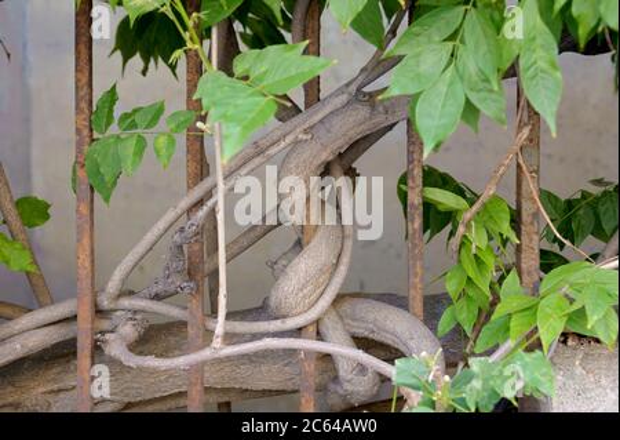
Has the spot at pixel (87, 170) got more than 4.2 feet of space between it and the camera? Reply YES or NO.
YES
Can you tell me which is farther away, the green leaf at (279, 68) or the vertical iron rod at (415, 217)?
the vertical iron rod
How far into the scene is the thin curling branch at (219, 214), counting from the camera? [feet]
5.3 feet
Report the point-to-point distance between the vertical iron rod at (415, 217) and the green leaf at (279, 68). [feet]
1.1 feet
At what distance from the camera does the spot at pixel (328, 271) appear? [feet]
6.0 feet
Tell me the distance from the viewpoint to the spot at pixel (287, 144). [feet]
5.7 feet
